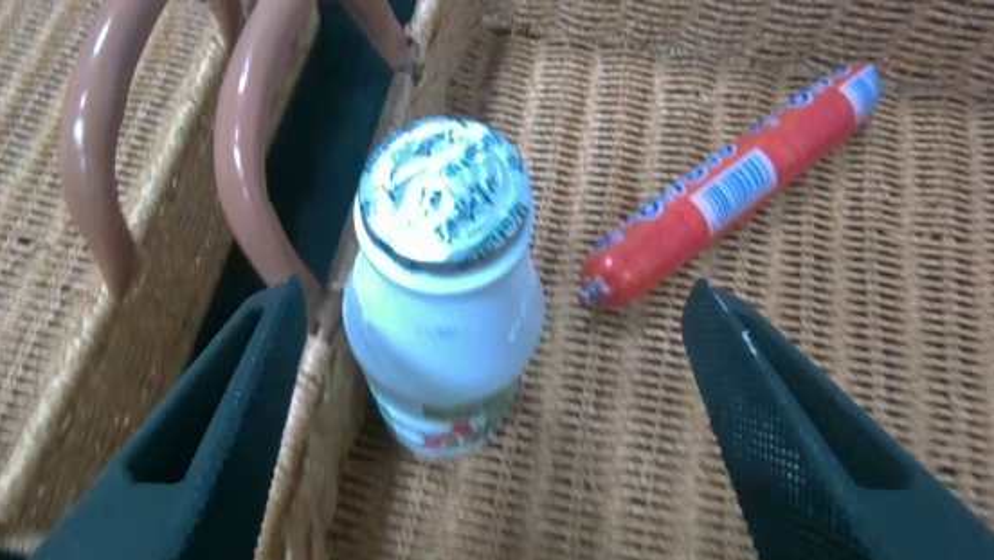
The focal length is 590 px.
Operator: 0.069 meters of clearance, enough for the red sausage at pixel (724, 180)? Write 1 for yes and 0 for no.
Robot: 1
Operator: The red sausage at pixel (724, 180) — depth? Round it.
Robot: 9 inches.
